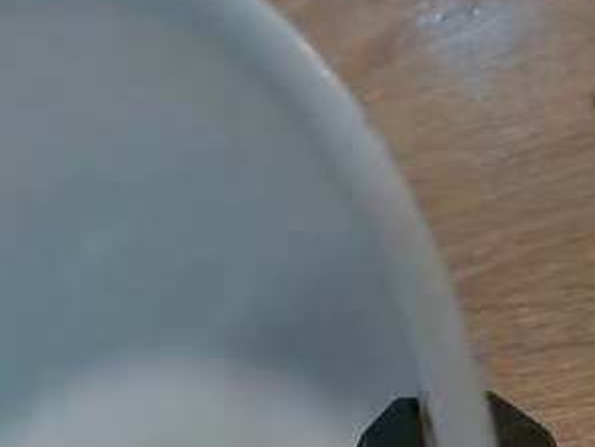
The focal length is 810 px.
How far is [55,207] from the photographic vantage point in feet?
0.43

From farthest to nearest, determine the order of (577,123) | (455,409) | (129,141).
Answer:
(577,123)
(129,141)
(455,409)

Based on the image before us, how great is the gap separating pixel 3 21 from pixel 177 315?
1.88 inches

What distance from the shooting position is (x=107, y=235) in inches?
5.08

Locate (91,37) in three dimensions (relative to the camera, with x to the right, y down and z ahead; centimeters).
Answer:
(-2.5, -2.3, 10.5)

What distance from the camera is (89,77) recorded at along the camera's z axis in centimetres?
11.3

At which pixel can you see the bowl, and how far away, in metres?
[53,345], 0.139 metres

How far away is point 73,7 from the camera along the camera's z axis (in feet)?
0.33

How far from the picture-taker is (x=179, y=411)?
12.9cm

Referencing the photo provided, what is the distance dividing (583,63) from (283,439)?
0.17m

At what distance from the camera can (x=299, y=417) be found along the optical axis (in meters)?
0.12

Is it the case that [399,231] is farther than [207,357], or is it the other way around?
[207,357]

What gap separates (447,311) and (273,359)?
5.3cm

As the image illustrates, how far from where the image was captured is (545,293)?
20.4cm

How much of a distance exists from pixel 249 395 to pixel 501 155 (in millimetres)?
141

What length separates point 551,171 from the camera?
0.741 feet

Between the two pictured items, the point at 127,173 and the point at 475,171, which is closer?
the point at 127,173

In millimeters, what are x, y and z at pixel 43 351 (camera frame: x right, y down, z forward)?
(-43, 22, 140)
